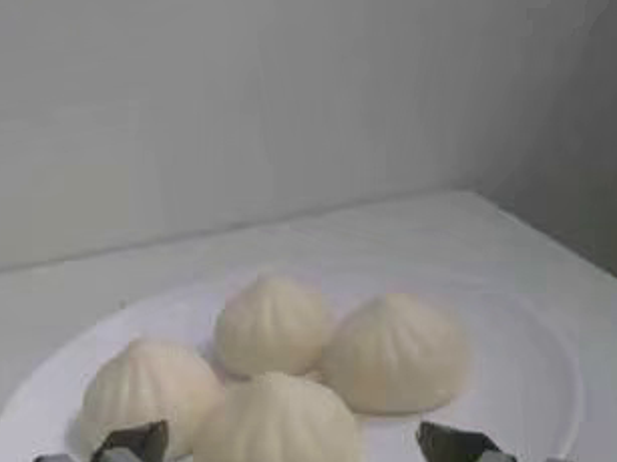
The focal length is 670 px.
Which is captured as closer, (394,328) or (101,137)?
(394,328)

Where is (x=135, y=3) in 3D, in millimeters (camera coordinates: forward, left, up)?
(615, 159, 207)

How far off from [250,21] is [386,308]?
38.0cm

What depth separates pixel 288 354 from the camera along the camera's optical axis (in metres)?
0.38

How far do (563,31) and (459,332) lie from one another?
45.7 centimetres

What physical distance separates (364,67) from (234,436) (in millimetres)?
468

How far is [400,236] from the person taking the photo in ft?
2.03

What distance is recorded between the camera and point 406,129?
698mm

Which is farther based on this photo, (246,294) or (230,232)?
(230,232)

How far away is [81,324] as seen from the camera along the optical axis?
1.724 feet

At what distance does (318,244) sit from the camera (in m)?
0.63

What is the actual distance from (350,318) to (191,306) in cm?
14.3

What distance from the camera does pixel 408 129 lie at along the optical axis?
69.9 cm

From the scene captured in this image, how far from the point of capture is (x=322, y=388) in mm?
309

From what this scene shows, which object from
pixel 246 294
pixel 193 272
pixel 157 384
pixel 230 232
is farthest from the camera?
pixel 230 232

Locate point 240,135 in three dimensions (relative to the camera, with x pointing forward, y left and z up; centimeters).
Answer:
(66.7, 6.9, 9.3)

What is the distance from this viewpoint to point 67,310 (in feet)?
1.82

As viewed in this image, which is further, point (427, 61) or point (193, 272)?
point (427, 61)

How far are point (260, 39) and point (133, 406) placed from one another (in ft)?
1.41

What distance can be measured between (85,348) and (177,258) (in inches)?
9.26

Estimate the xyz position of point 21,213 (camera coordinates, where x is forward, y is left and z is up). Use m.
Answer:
(0.650, 0.287, 0.017)

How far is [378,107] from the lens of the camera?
2.248ft

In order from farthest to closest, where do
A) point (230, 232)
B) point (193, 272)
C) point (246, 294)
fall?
point (230, 232) → point (193, 272) → point (246, 294)
